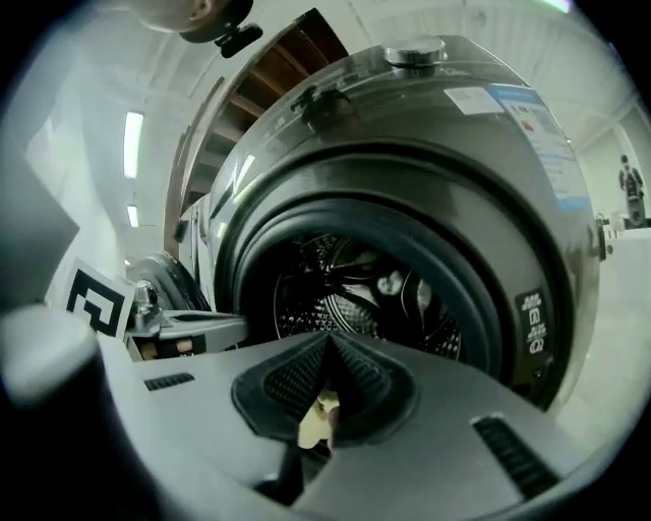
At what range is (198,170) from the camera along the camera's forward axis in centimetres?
100.0

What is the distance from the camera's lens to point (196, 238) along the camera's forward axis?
590 mm

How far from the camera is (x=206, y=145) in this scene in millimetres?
885

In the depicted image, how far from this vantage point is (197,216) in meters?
0.600

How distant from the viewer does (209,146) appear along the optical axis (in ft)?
3.040

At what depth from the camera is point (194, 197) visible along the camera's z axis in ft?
3.730

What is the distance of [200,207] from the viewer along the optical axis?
23.55 inches

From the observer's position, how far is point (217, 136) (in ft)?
2.891
